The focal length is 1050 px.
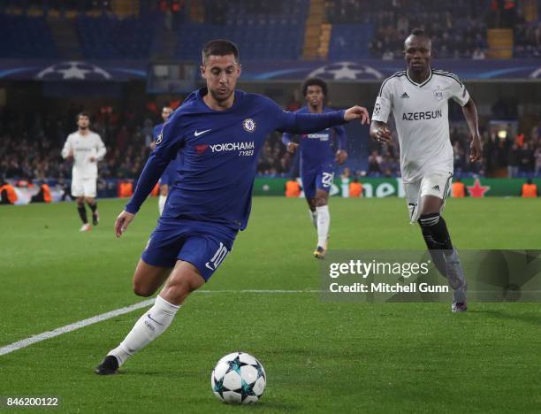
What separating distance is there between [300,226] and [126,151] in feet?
63.6

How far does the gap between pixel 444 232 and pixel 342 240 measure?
7.99 metres

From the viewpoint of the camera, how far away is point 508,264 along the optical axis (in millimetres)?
11930

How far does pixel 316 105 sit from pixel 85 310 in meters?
6.02

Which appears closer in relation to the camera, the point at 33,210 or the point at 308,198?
the point at 308,198

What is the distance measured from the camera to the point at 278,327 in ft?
28.1

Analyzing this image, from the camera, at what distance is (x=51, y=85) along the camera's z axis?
41438 mm

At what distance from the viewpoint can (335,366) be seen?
6.88 meters

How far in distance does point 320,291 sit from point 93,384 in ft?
16.4

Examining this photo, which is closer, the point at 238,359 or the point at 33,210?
the point at 238,359

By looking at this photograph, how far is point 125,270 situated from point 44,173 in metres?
22.9

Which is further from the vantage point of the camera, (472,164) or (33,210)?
(472,164)

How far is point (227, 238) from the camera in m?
6.75

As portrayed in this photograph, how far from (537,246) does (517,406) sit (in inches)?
425

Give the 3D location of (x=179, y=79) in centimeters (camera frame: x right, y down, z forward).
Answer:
(-335, -472, 3872)

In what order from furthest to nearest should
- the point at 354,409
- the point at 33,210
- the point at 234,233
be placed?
the point at 33,210 > the point at 234,233 > the point at 354,409

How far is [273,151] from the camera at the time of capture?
38.5m

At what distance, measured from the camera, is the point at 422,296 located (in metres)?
10.2

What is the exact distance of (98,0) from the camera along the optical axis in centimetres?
4297

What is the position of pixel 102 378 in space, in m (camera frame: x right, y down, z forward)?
(-1.03, 1.05, 6.45)

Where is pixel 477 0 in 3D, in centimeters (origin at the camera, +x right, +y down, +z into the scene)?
(822, -819, 4156)

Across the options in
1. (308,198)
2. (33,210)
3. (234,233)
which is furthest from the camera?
(33,210)

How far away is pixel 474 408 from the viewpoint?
18.5 ft
